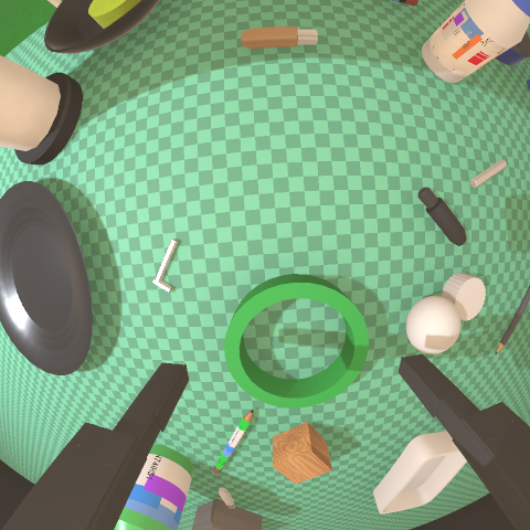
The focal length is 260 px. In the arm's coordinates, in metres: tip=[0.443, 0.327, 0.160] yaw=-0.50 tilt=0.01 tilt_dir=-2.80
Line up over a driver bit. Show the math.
Driver bit: pixel (488, 173)
Spot straight below the gripper: (290, 322)
Error right in the image ≈ 0.168 m
Error up in the image ≈ 0.119 m
Image right, in the arm's axes = (cos(yaw), sin(yaw)) = (cos(-0.50), sin(-0.50)) = (0.878, -0.479)
Image up, in the arm's axes = (-sin(yaw), cos(yaw)) = (0.479, 0.878)
Move = error right · image right + error up · image up = 0.168 · (0.878, -0.479) + 0.119 · (0.479, 0.878) = (0.205, 0.024) m
New position = tip + move = (0.443, 0.327) + (0.205, 0.024) = (0.648, 0.351) m
Length of the move = √(0.205² + 0.024²) = 0.206 m
Lined up before the move (within 0.02 m)? 0.206 ≥ 0.02, so no
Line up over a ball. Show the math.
Ball: pixel (433, 325)
Spot straight below the gripper: (290, 322)
Error right in the image ≈ 0.091 m
Error up in the image ≈ 0.008 m
Image right, in the arm's axes = (cos(yaw), sin(yaw)) = (cos(-0.50), sin(-0.50)) = (0.878, -0.479)
Image up, in the arm's axes = (-sin(yaw), cos(yaw)) = (0.479, 0.878)
Move = error right · image right + error up · image up = 0.091 · (0.878, -0.479) + 0.008 · (0.479, 0.878) = (0.084, -0.037) m
New position = tip + move = (0.443, 0.327) + (0.084, -0.037) = (0.527, 0.290) m
Length of the move = √(0.084² + (-0.037)²) = 0.092 m
Lined up before the move (within 0.02 m)? 0.092 ≥ 0.02, so no
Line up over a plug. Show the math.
Plug: pixel (443, 216)
Spot straight below the gripper: (290, 322)
Error right in the image ≈ 0.108 m
Error up in the image ≈ 0.078 m
Image right, in the arm's axes = (cos(yaw), sin(yaw)) = (cos(-0.50), sin(-0.50)) = (0.878, -0.479)
Image up, in the arm's axes = (-sin(yaw), cos(yaw)) = (0.479, 0.878)
Move = error right · image right + error up · image up = 0.108 · (0.878, -0.479) + 0.078 · (0.479, 0.878) = (0.132, 0.017) m
New position = tip + move = (0.443, 0.327) + (0.132, 0.017) = (0.575, 0.344) m
Length of the move = √(0.132² + 0.017²) = 0.133 m
Lined up before the move (within 0.02 m)? 0.133 ≥ 0.02, so no
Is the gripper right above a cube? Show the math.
Cube: pixel (300, 454)
Spot straight below the gripper: (290, 322)
Error right in the image ≈ 0.008 m
Error up in the image ≈ -0.104 m
Image right, in the arm's axes = (cos(yaw), sin(yaw)) = (cos(-0.50), sin(-0.50)) = (0.878, -0.479)
Image up, in the arm's axes = (-sin(yaw), cos(yaw)) = (0.479, 0.878)
Move = error right · image right + error up · image up = 0.008 · (0.878, -0.479) + (-0.104) · (0.479, 0.878) = (-0.043, -0.095) m
New position = tip + move = (0.443, 0.327) + (-0.043, -0.095) = (0.400, 0.232) m
Length of the move = √((-0.043)² + (-0.095)²) = 0.104 m
Lined up (within 0.02 m)? 0.104 ≥ 0.02, so no
